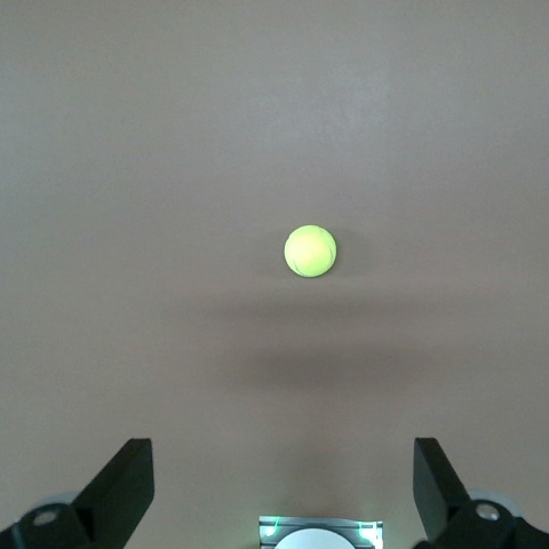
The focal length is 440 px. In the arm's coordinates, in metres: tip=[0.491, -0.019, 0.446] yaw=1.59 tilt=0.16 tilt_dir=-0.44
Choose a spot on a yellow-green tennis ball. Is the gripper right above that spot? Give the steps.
Yellow-green tennis ball: at (310, 251)
Going straight down, the gripper lands at: (328, 254)
Error right in the picture ≈ -0.023 m
Error up in the picture ≈ 0.005 m
Picture right, in the arm's axes = (cos(yaw), sin(yaw)) = (cos(1.59), sin(1.59)) = (-0.019, 1.000)
Picture up, in the arm's axes = (-sin(yaw), cos(yaw)) = (-1.000, -0.019)
Move = error right × picture right + error up × picture up = -0.023 × (-0.019, 1.000) + 0.005 × (-1.000, -0.019) = (-0.005, -0.023) m
Target = tip + move = (0.491, -0.019) + (-0.005, -0.023) = (0.486, -0.042) m
Distance to move = √((-0.005)² + (-0.023)²) = 0.024 m
Lined up (within 0.02 m)? 0.024 ≥ 0.02, so no
